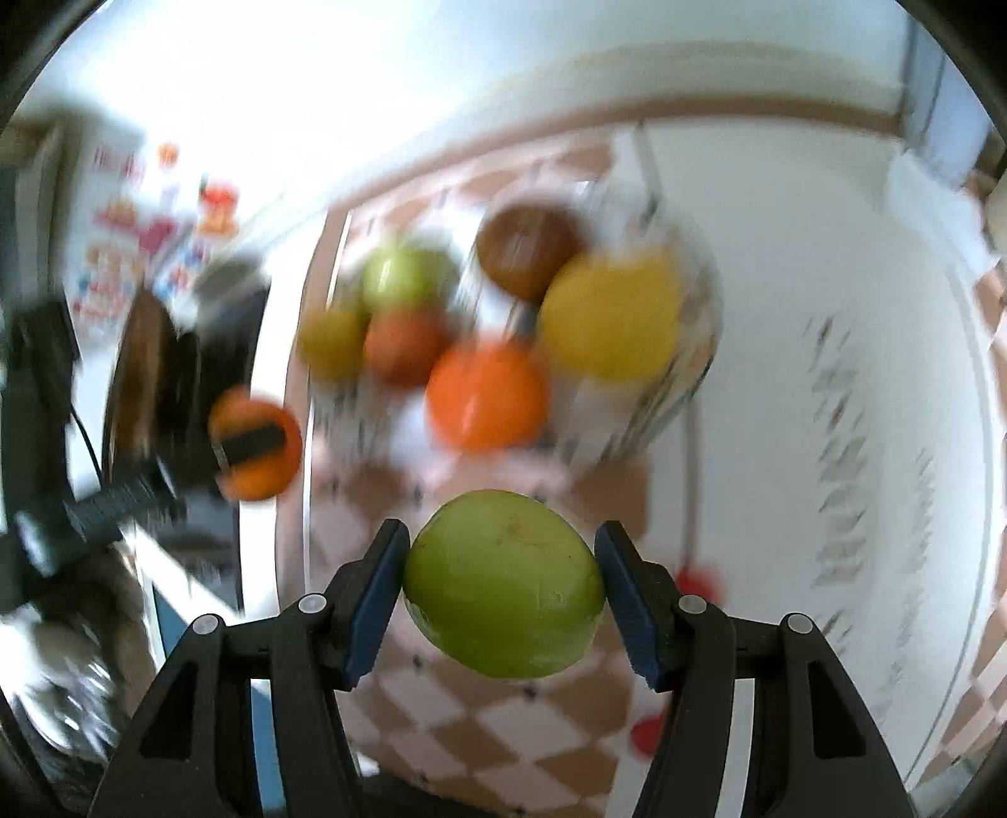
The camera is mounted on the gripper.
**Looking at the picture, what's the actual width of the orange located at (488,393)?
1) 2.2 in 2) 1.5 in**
1)

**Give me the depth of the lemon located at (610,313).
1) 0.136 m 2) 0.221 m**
1)

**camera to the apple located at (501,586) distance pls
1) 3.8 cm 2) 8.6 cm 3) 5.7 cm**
2)

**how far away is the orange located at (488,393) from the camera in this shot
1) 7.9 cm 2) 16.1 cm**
2)

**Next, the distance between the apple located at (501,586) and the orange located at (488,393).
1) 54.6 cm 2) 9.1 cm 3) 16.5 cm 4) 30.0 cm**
2)

